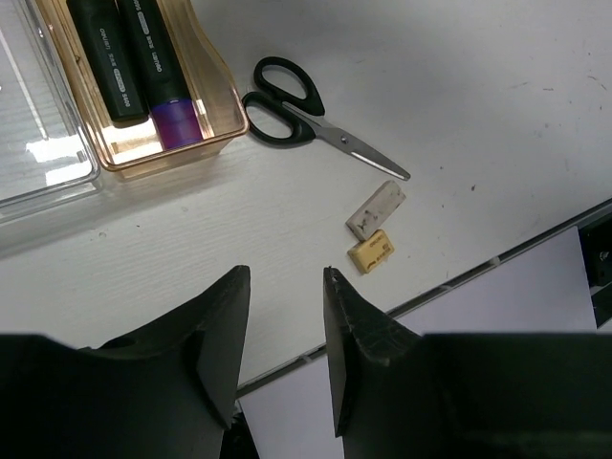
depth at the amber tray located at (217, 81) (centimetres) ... 23
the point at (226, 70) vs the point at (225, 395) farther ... point at (226, 70)
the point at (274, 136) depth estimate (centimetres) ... 28
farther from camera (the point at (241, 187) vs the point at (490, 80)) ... point at (490, 80)
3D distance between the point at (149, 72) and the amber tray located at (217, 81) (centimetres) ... 4
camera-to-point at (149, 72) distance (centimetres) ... 23
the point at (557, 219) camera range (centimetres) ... 41
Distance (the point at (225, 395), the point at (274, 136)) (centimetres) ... 21
